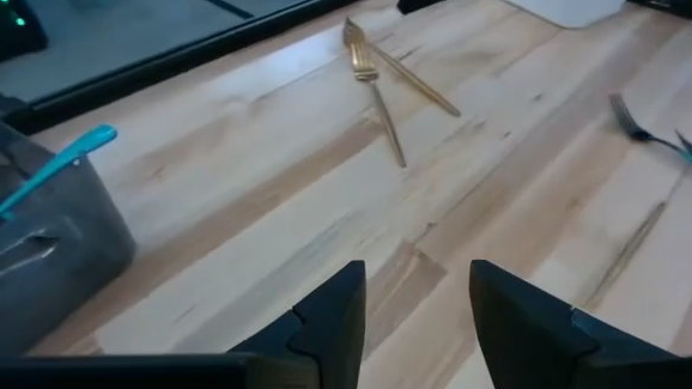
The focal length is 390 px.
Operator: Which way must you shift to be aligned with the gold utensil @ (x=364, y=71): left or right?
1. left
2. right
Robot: 1
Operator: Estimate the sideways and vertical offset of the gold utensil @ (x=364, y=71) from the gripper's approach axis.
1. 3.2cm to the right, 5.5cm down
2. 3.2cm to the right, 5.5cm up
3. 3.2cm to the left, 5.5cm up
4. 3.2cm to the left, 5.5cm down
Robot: 3
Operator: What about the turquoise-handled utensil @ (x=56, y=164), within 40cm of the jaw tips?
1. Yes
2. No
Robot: 1
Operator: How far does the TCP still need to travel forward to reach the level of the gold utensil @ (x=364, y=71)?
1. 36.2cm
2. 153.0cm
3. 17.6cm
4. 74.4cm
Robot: 1
